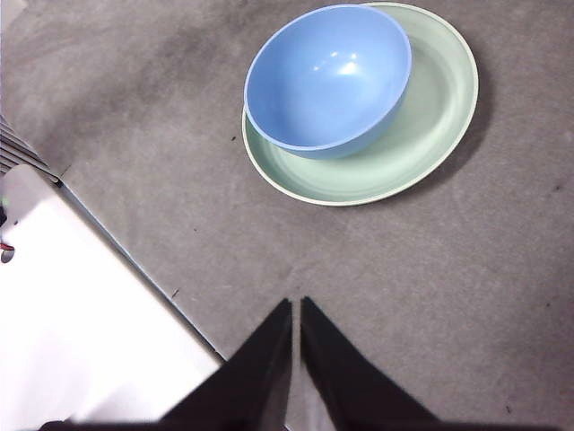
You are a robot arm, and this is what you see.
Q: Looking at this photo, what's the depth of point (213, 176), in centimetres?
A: It's about 39.0cm away.
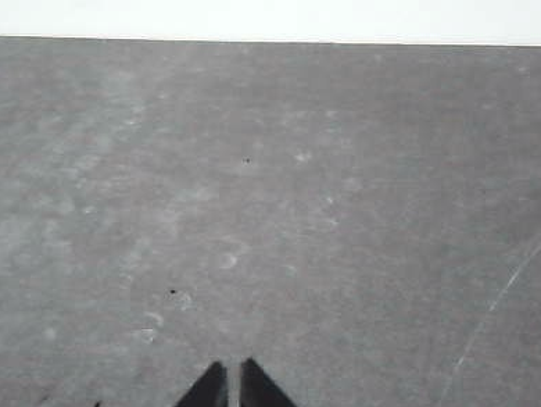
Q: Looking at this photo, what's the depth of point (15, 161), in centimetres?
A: It's about 46.1cm away.
